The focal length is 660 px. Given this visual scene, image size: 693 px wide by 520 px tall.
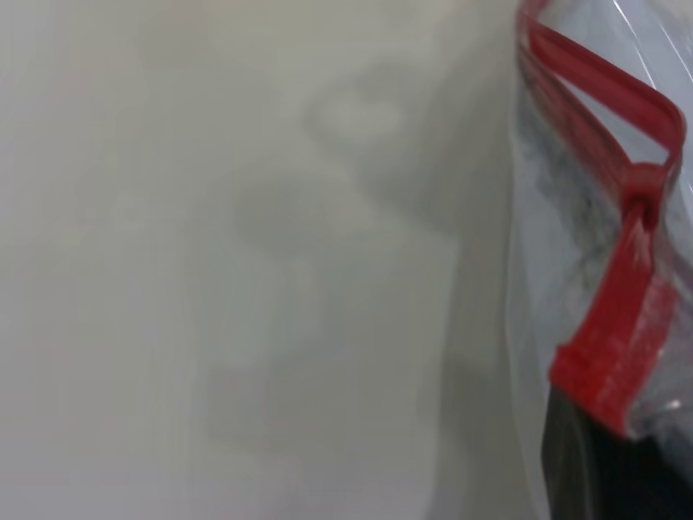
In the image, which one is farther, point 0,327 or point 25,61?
point 25,61

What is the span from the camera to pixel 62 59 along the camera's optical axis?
29.1 cm

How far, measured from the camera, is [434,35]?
292 millimetres

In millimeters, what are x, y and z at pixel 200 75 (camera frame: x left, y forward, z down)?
(65, 284, -82)

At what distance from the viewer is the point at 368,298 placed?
0.756ft

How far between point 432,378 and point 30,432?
0.425ft

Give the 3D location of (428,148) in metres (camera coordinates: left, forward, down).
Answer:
(-0.029, 0.261, -0.047)

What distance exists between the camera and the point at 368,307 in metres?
0.229

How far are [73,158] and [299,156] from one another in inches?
3.52

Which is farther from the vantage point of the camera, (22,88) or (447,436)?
(22,88)

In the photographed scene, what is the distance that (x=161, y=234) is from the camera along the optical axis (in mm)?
246

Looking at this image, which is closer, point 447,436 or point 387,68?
point 447,436

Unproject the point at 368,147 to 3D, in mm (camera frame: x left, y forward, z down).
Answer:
(-6, 262, -48)

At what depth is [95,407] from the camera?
216mm

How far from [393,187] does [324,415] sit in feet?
0.298

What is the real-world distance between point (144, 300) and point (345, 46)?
0.141 meters

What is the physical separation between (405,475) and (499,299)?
0.068m

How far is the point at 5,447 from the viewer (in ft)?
0.691

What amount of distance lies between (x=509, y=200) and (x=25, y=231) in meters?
0.181

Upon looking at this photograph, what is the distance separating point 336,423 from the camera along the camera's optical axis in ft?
0.698

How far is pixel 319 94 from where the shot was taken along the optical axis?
277mm
